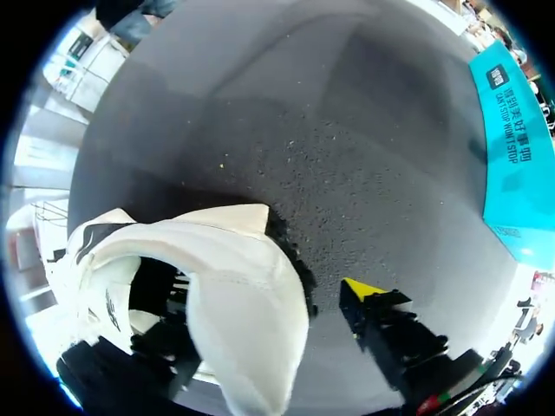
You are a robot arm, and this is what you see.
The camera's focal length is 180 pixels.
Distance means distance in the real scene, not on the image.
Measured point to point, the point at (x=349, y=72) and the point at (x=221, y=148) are 15 centimetres apart.
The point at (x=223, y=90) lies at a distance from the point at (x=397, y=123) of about 17 centimetres.
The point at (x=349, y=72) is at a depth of 14 centimetres.
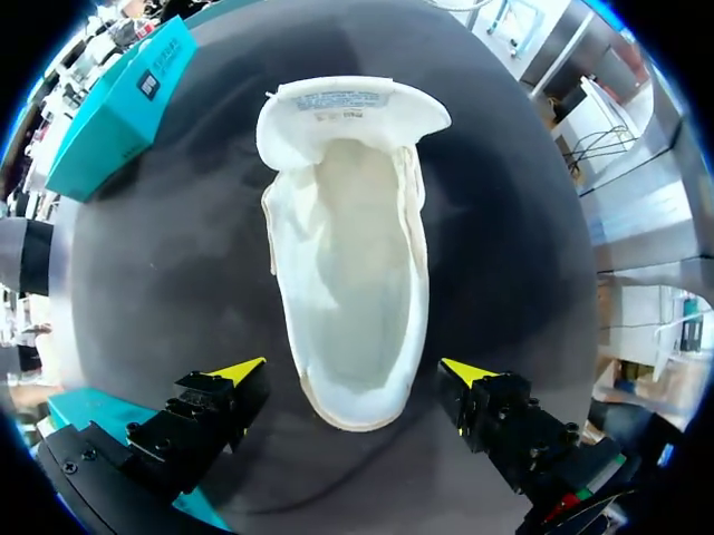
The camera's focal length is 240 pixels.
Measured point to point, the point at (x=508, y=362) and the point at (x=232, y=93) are 51 centimetres apart.
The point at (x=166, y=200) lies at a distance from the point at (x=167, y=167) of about 6 centimetres.
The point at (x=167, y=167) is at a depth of 23 centimetres.
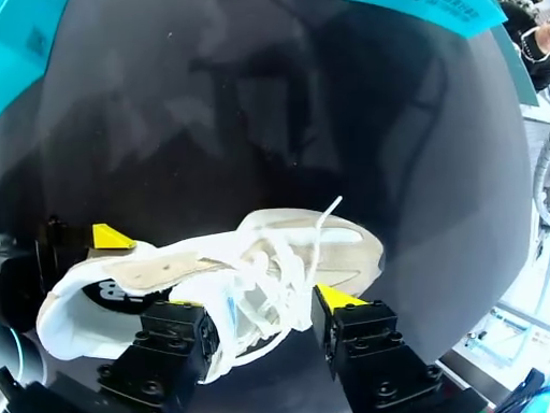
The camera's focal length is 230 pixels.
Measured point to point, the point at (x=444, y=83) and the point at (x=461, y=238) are 24 centimetres apart.
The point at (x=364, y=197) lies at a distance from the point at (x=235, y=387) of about 28 centimetres.
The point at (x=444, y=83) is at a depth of 24 centimetres.
